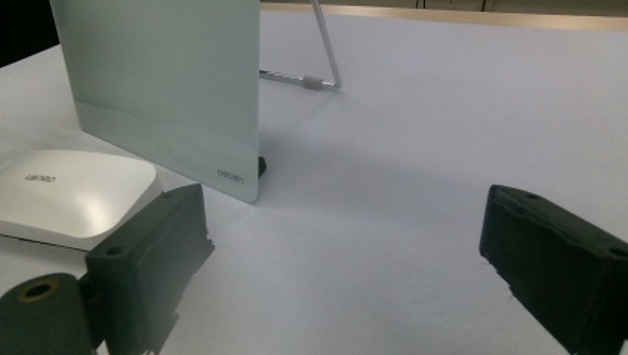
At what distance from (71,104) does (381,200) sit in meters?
0.345

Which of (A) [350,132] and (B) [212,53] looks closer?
(B) [212,53]

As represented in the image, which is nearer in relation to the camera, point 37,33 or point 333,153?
point 333,153

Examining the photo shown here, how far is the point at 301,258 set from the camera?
168 millimetres

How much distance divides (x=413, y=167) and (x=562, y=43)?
23.2 cm

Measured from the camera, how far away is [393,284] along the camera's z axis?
15.2cm

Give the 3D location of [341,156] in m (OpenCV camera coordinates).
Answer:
(0.019, -0.015, 0.225)

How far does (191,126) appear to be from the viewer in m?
0.207

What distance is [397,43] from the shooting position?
0.347 meters

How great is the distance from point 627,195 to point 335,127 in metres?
0.178

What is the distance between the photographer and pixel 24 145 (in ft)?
0.943

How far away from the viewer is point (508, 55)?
0.300m

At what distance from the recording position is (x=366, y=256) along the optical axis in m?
0.165

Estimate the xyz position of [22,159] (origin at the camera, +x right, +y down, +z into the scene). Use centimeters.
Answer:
(-18.9, -1.2, 20.8)

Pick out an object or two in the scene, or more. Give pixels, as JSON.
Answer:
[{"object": "thin wire stand", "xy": [329, 55]}]

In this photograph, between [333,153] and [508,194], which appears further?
[333,153]

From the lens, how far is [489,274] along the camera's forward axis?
0.491ft
